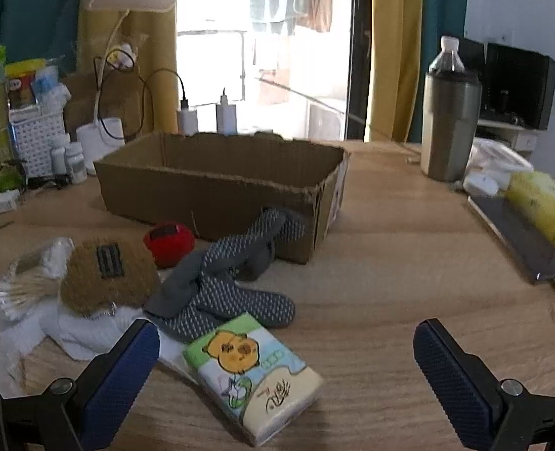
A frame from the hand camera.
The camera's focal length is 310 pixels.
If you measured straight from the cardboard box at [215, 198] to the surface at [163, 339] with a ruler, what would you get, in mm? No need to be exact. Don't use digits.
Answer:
one hundred twenty-three millimetres
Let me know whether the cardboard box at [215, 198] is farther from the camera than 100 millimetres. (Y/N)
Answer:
Y
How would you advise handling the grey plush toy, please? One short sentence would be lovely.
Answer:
Grasp it gently around its soft body and lift it slowly so it doesn't drag the nearby items along.
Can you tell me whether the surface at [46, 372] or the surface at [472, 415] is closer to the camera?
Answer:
the surface at [472, 415]
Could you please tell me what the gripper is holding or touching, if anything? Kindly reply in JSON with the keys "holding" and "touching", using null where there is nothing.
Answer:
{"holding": null, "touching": null}
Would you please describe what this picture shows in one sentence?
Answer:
Two dark gripper fingers are open over a wooden table that holds a small colourful box with a cartoon animal on it, a grey soft toy, a brown item, a red item, an open cardboard box and a metal bottle, with a bright window and curtains behind.
